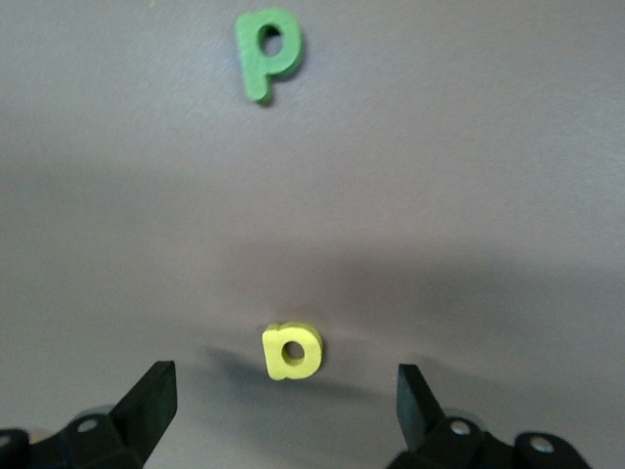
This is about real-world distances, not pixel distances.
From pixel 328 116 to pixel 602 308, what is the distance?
5.48 inches

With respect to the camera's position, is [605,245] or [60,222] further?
[60,222]

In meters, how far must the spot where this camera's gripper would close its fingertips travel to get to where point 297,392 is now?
0.018

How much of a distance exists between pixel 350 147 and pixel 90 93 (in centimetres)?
11.6

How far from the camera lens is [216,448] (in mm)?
184

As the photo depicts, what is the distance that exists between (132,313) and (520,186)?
180 millimetres

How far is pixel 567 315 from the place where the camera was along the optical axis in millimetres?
158

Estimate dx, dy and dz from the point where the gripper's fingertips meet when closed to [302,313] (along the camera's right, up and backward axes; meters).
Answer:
(0.005, 0.025, -0.006)

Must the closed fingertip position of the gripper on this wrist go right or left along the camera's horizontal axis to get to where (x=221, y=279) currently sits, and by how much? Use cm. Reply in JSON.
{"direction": "left", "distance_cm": 3.1}

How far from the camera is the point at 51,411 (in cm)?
19.0

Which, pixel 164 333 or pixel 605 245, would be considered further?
pixel 164 333

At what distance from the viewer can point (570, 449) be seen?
0.311 feet

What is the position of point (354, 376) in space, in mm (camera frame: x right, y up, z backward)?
(18, -64, -171)

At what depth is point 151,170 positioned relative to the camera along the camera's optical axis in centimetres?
16.6

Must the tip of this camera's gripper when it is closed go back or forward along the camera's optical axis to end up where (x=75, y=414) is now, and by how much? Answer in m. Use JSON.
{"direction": "forward", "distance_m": 0.025}

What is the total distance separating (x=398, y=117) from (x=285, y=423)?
0.147m

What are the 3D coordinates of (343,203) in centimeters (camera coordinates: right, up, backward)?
(1.2, 1.4, -16.0)

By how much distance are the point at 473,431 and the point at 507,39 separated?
0.139 metres

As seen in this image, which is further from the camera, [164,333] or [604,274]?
[164,333]

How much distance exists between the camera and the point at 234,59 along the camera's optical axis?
15.6 centimetres

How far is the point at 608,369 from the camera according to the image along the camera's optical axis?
6.29 inches

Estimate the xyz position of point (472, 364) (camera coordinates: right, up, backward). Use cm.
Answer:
(6.9, -5.7, -16.5)

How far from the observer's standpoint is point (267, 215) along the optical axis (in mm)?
164

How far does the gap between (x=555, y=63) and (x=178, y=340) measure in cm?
19.8

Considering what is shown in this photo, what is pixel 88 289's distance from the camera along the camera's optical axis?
7.00 inches
